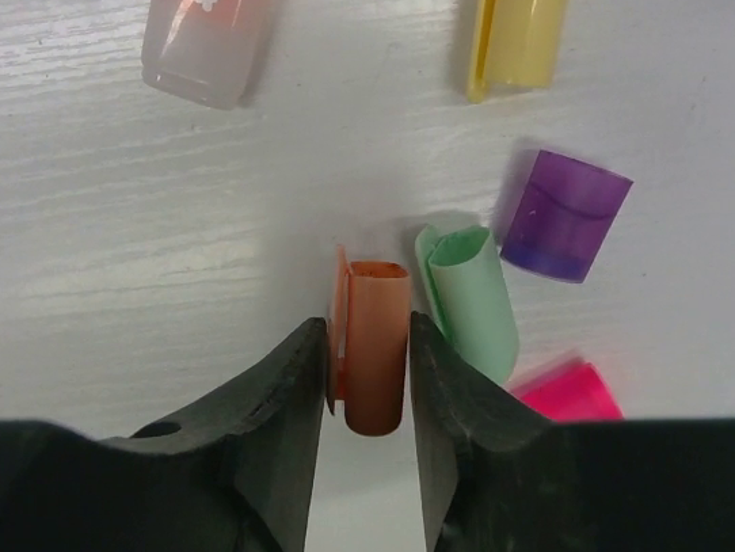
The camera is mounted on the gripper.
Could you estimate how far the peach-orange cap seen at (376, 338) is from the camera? ~0.124 metres
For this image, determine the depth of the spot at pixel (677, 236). ~0.153 metres
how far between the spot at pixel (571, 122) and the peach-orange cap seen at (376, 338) ~0.077 metres
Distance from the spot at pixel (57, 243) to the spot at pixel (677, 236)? ~0.173 metres
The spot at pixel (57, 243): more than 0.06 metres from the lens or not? yes
